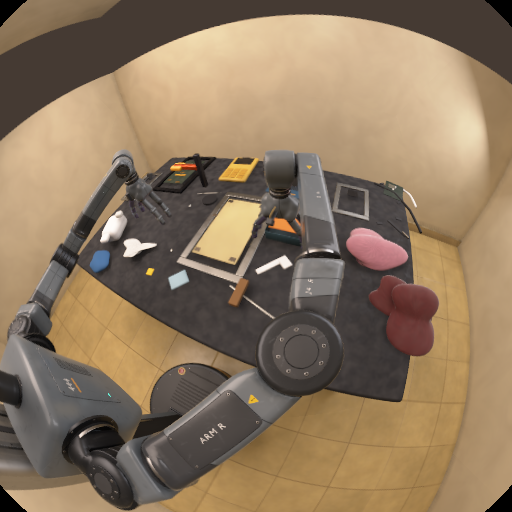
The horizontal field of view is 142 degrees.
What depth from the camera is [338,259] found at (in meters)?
0.28

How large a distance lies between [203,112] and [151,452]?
232.6 cm

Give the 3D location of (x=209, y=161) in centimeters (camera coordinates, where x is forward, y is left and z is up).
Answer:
(140.1, 34.5, 70.1)

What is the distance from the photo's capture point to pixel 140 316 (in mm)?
1549

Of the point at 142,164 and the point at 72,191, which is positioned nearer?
the point at 72,191

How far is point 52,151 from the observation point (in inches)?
47.46

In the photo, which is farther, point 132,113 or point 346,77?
point 132,113

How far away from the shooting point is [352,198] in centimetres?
103.7

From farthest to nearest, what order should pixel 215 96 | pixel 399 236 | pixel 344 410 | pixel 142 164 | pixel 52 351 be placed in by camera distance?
pixel 142 164 → pixel 215 96 → pixel 344 410 → pixel 399 236 → pixel 52 351

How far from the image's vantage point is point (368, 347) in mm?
592

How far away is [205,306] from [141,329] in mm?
1135

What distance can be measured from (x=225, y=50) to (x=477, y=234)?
9.525 feet

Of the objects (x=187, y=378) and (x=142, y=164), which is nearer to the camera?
(x=187, y=378)

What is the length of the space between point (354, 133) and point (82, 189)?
289.1 centimetres

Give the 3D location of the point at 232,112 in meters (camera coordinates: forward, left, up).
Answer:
(1.616, 0.221, 1.350)

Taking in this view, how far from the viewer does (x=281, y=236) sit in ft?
2.84

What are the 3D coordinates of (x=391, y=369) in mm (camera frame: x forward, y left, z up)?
(529, -465, -389)

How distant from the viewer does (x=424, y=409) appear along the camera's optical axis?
0.84 metres

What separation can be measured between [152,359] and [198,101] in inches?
92.83

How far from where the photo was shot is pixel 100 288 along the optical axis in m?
1.76

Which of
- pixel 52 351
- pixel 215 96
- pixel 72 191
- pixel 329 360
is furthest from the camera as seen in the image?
pixel 72 191

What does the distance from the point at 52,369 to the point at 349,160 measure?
2.13m

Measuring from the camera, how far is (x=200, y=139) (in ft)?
6.53
